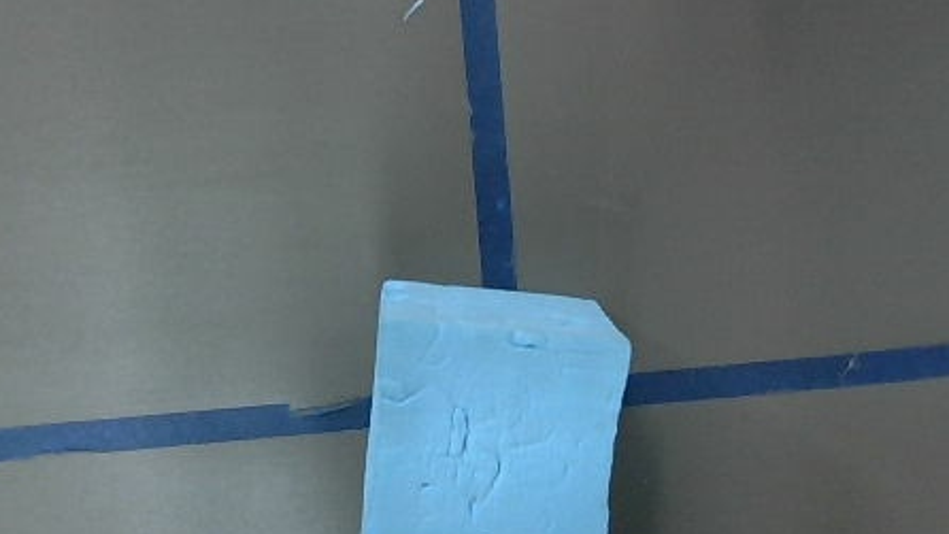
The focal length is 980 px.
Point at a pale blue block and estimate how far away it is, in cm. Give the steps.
Position in the image: (498, 384)
Edge pixels: (370, 420), (612, 444)
Size in pixels = √((612 − 370)² + (444 − 420)²) = 243 px
Real size ≈ 5.8 cm
Distance = focal length × real size / size in pixels = 980 × 5.8 / 243 = 23.4 cm
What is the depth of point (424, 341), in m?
0.234
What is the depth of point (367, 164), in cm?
28.3
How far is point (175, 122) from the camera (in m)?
0.281
